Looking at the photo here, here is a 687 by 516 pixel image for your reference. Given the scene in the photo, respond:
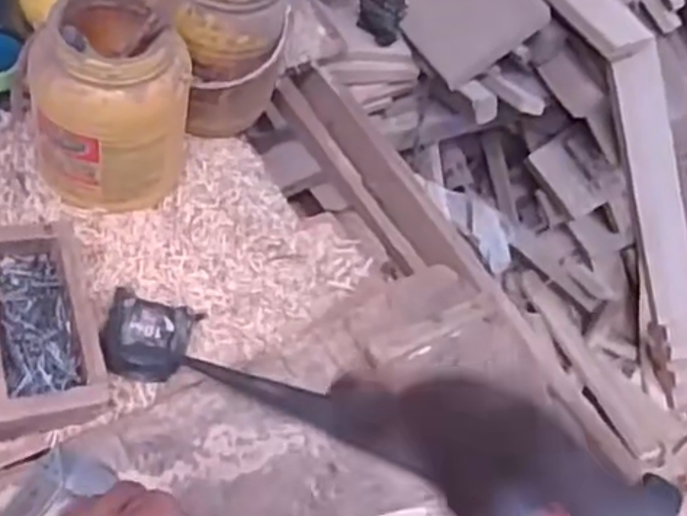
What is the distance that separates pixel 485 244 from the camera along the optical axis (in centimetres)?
157.5

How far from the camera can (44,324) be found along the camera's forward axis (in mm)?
738

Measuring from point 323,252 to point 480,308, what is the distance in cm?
18.2

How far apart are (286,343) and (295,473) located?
0.14m

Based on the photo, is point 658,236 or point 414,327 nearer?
point 414,327

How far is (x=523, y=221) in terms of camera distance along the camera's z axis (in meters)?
1.75

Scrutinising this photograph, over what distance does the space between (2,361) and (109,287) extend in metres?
0.15

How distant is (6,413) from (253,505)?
8.98 inches

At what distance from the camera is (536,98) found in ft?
4.58

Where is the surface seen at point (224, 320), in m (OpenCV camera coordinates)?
(-0.125, 0.065, 0.854)

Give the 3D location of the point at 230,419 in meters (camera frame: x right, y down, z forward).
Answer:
(-0.106, 0.151, 0.769)

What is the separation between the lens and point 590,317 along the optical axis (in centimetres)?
164.6

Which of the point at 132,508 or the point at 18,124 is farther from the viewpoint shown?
the point at 18,124

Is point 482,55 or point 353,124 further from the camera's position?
point 482,55

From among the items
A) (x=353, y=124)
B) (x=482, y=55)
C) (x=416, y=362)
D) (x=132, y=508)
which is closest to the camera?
(x=132, y=508)

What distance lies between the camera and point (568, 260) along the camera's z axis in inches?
68.27

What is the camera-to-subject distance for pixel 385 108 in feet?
4.61

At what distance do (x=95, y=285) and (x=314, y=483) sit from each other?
28.9cm

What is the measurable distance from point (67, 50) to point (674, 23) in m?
1.08

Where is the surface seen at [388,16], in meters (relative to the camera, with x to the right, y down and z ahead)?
(0.071, -0.385, 1.322)

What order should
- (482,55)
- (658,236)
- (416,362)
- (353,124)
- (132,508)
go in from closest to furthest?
(132,508) < (416,362) < (353,124) < (482,55) < (658,236)

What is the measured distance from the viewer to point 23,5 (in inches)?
34.72

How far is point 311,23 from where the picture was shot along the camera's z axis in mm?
1128
